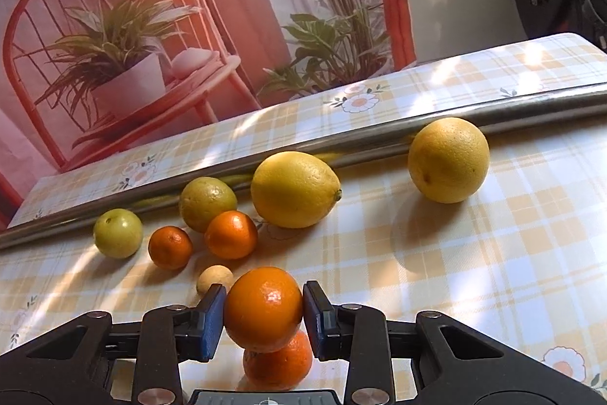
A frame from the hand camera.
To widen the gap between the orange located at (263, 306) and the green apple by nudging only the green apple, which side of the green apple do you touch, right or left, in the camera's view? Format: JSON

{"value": "right"}

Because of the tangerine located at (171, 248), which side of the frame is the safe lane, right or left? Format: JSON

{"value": "right"}

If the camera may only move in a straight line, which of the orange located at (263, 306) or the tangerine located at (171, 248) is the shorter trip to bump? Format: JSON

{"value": "the orange"}

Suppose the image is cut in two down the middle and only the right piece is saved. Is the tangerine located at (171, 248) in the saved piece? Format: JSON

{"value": "no"}

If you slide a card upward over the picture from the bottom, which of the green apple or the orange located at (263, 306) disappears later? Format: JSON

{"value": "the green apple"}

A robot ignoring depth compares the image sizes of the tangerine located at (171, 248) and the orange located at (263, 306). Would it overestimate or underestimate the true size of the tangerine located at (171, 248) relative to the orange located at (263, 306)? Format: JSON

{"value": "underestimate"}

